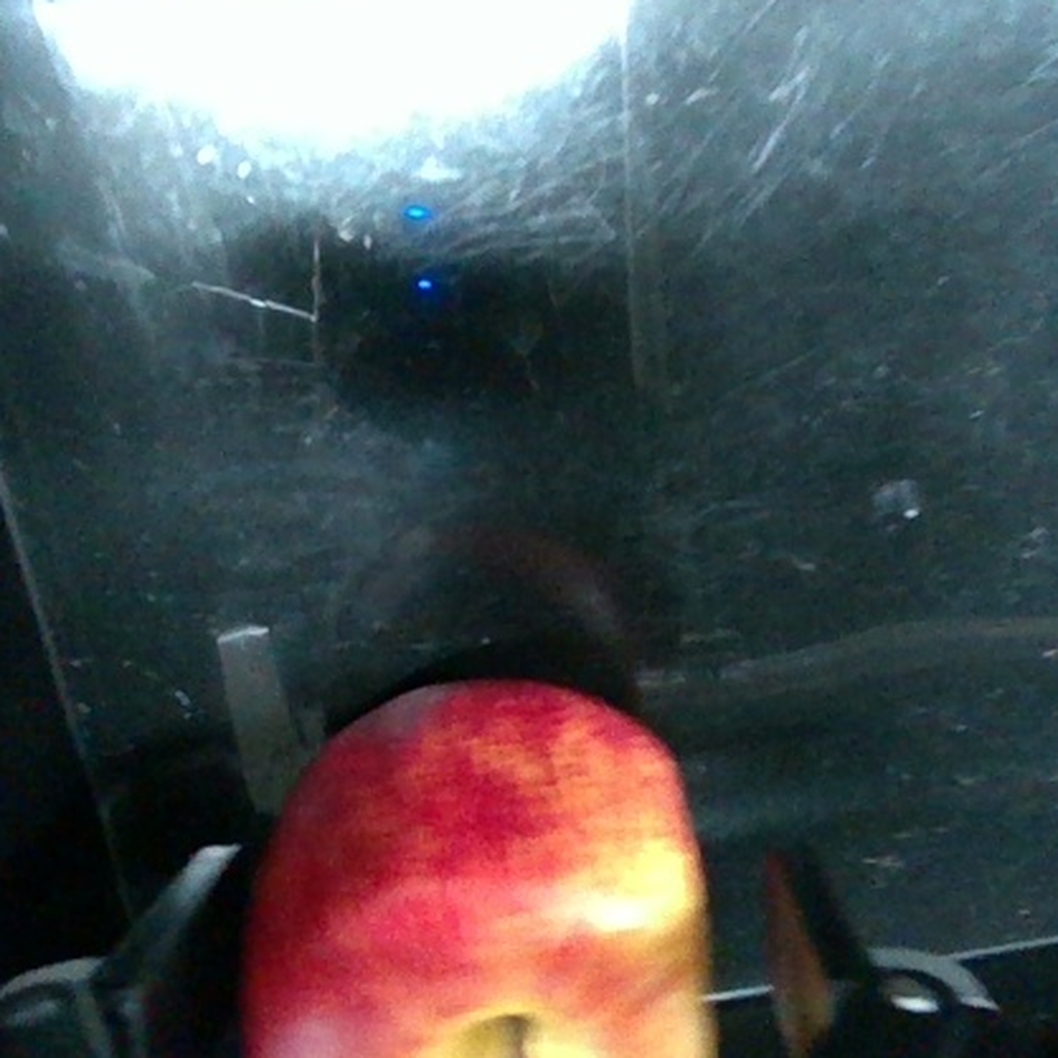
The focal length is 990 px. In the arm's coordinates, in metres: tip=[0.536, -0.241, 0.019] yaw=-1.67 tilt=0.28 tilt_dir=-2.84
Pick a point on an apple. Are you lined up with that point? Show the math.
Apple: pixel (483, 901)
Spot straight below the gripper: (509, 874)
Offset right in the picture: about -0.005 m
Offset up in the picture: about 0.020 m, ignoring height (the point only appears below the landing spot because of the viewpoint)
Picture right, in the arm's axes = (cos(yaw), sin(yaw)) = (cos(-1.67), sin(-1.67)) = (-0.099, -0.995)
Picture up, in the arm's axes = (-sin(yaw), cos(yaw)) = (0.995, -0.099)
Move = offset right * picture right + offset up * picture up = -0.005 * (-0.099, -0.995) + 0.020 * (0.995, -0.099) = (0.020, 0.003) m
Goal = tip + move = (0.536, -0.241) + (0.020, 0.003) = (0.556, -0.238) m
Distance to move = sqrt(0.020^2 + 0.003^2) = 0.02022 m
Lined up (within 0.02 m)? 0.02022 >= 0.02, so no
